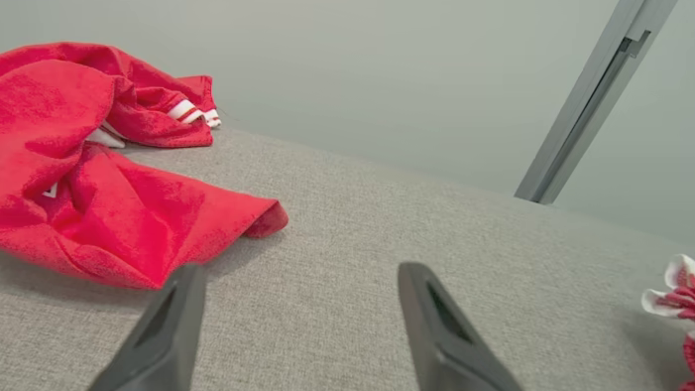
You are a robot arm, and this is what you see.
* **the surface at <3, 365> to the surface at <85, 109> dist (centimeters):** 14.1
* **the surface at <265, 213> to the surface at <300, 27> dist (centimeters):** 45.2
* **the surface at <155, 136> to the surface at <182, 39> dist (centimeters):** 37.6
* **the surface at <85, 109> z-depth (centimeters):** 25.7
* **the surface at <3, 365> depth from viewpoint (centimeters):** 17.0
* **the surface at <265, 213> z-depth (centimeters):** 25.3
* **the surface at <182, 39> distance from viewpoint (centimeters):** 65.6
